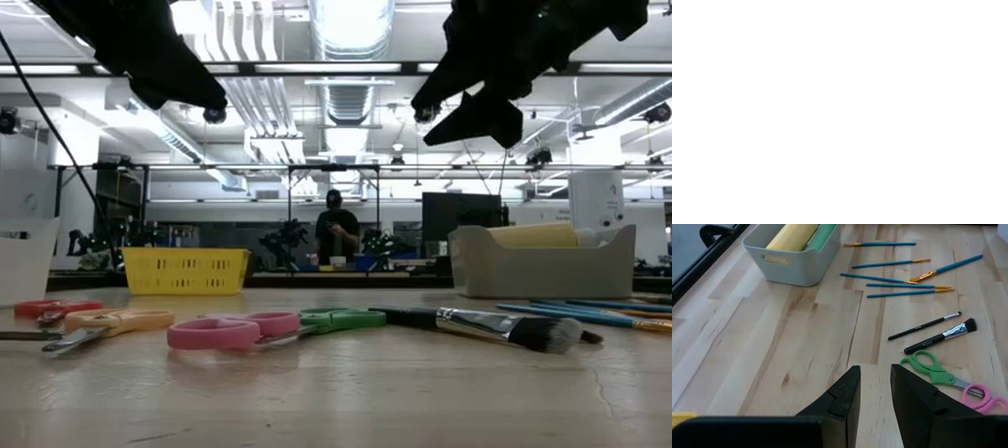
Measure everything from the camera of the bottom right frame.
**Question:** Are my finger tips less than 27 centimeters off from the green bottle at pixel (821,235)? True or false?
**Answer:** False.

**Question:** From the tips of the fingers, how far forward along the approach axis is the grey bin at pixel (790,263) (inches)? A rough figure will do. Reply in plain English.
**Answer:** To be level with the grey bin at pixel (790,263), the gripper must still advance 11 inches.

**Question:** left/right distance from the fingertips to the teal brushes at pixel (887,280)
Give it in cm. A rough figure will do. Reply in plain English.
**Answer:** The side-to-side move that centers the gripper on the teal brushes at pixel (887,280) is 5 centimeters to the right.

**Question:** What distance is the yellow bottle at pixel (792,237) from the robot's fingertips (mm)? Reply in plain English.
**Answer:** The gap between the jaw tips and the yellow bottle at pixel (792,237) is about 364 millimeters.

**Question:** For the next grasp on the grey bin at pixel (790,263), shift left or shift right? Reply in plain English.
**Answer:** Horizontally, the grey bin at pixel (790,263) is offset from the gripper to the left.

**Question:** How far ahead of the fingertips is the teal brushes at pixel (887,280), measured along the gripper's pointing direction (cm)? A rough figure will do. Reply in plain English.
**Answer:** Along where the gripper points, the separation between its tips and the teal brushes at pixel (887,280) is 32 centimeters.

